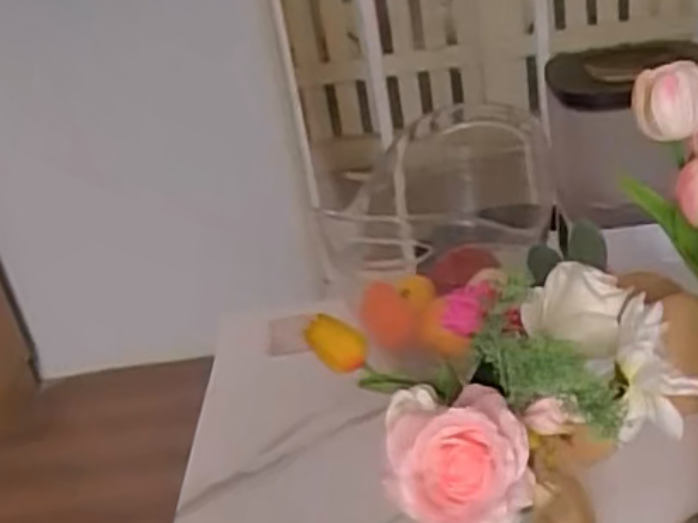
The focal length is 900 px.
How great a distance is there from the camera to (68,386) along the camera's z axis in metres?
2.816

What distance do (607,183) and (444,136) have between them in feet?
0.848

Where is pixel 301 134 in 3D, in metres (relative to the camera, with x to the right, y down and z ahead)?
(-0.137, -0.378, 2.760)

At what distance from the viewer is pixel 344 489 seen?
2.991ft

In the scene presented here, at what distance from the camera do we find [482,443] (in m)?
0.555

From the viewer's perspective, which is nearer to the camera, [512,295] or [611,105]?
[512,295]

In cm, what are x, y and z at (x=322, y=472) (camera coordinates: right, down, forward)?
(-2.7, 22.0, 92.4)

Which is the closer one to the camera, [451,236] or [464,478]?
[464,478]

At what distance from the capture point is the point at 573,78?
0.925 m

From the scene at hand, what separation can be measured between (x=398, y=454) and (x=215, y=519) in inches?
16.02

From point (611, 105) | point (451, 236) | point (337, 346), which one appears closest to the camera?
point (337, 346)

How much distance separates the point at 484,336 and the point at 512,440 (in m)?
0.086

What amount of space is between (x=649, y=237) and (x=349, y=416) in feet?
1.226

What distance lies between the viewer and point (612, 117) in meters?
0.883

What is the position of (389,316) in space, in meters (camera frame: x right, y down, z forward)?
(0.051, 0.067, 1.084)

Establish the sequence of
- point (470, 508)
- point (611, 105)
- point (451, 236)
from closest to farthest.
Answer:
point (470, 508), point (611, 105), point (451, 236)

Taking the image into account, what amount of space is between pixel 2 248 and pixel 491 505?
2436 millimetres

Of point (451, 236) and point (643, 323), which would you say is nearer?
point (643, 323)

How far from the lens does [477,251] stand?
118.7 centimetres

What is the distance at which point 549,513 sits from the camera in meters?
0.651

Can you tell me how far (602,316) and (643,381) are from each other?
0.051 meters

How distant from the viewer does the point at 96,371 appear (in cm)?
282.1

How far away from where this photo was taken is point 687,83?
0.533 meters
